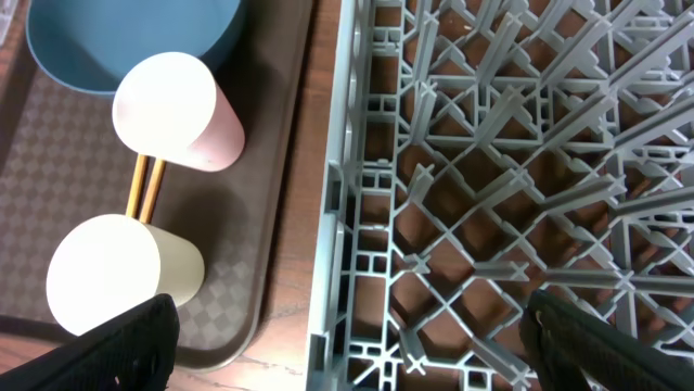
If you counted objects on each side of the photo's vertical midline, which side's count, left or right, would leave out the white cup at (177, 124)? right
Is the pixel column number of the white cup higher than that of the image's centre column? no
